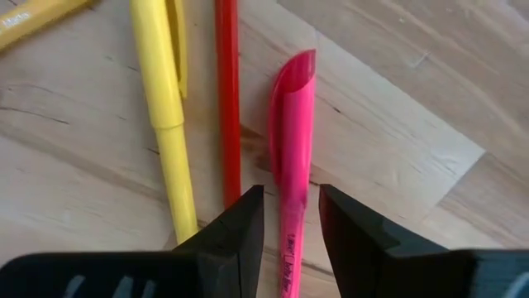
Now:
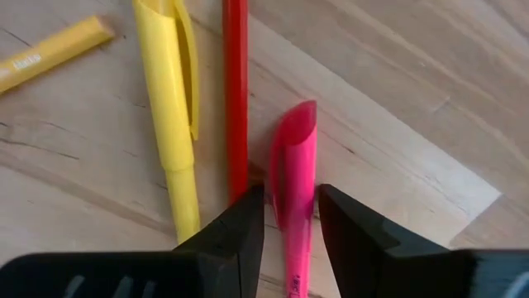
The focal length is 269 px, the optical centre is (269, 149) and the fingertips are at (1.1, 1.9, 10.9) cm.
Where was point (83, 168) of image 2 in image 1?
[73, 133]
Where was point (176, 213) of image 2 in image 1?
[167, 175]
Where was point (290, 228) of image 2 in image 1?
[286, 183]
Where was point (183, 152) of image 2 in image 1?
[173, 109]
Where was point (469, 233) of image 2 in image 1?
[458, 193]
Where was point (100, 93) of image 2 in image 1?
[90, 55]
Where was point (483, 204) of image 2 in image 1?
[468, 163]
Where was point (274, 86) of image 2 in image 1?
[262, 45]
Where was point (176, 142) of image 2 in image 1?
[165, 99]
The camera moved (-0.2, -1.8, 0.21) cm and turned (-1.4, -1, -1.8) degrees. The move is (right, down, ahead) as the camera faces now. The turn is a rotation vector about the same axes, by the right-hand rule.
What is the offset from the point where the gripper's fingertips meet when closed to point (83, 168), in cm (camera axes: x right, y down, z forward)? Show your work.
In image 1: (73, 133)
Lens distortion: small
With the camera's turn undone = (73, 133) rotated by (1.4, 1, 1.8) degrees = (80, 121)
Disparity in y = 121 - 168 = -47 px
Pixels from centre = 121 - 149 = -28 px
Depth = (focal length * move down - pixels from centre * move ahead) / disparity = (269 * (-1.8) - (-28) * 0.21) / (-47) = (-484.2 - (-5.88)) / (-47) = -478.32 / (-47) = 10.2 cm
Right of the camera = (x - centre x) * depth / focal length = (83 - 269) * 10.2 / 269 = -7.1 cm
Down from the camera = (y - centre y) * depth / focal length = (168 - 149) * 10.2 / 269 = 0.7 cm
Offset = (right, down, depth) - fingertips = (-7.1, 0.7, 10.2) - (1.1, 1.9, 10.9) = (-8.2, -1.2, -0.7) cm
Would the fingertips close on that exact spot? no
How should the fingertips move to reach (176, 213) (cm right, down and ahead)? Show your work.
In image 1: (167, 175)
Lens distortion: small
With the camera's turn undone = (167, 175) rotated by (1.4, 1, 1.8) degrees = (172, 165)
Disparity in y = 165 - 213 = -48 px
Pixels from centre = 165 - 149 = 16 px
Depth = (focal length * move down - pixels from centre * move ahead) / disparity = (269 * (-1.8) - 16 * 0.21) / (-48) = (-484.2 - 3.36) / (-48) = -487.56 / (-48) = 10.2 cm
Right of the camera = (x - centre x) * depth / focal length = (176 - 269) * 10.2 / 269 = -3.5 cm
Down from the camera = (y - centre y) * depth / focal length = (213 - 149) * 10.2 / 269 = 2.4 cm
Offset = (right, down, depth) - fingertips = (-3.5, 2.4, 10.2) - (1.1, 1.9, 10.9) = (-4.6, 0.5, -0.7) cm
Would the fingertips close on that exact spot? maybe
